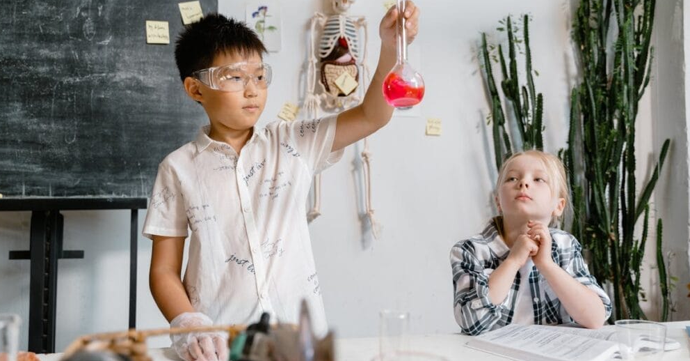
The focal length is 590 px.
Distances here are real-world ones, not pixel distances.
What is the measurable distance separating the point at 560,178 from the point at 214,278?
105 centimetres

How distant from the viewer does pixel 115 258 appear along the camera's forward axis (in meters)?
2.69

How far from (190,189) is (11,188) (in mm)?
1337

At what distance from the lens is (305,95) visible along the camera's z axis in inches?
111

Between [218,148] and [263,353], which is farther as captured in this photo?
[218,148]

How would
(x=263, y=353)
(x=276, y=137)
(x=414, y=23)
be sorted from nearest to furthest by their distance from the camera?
(x=263, y=353)
(x=414, y=23)
(x=276, y=137)

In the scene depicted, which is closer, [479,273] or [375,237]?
[479,273]

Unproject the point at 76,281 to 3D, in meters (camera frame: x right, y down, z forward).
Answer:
(-1.21, 0.46, 2.65)

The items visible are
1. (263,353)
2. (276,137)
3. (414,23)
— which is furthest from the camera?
(276,137)

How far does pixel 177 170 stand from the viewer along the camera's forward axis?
4.89 feet

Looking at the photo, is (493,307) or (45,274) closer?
(493,307)

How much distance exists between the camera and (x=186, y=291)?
4.79 feet

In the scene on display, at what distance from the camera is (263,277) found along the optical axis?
1421mm

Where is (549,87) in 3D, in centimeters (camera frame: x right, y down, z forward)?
(107, -49, 310)

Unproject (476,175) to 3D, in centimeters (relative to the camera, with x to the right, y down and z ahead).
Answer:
(68, -2, 302)

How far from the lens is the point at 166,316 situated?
1.36m

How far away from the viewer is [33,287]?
7.52ft

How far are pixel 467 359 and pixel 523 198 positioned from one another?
58 cm

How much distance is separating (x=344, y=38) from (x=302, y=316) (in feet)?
7.73

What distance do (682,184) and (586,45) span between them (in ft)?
2.77

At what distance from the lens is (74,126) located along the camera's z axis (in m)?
2.47

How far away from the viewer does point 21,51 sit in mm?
2448

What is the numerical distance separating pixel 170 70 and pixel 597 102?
205 centimetres
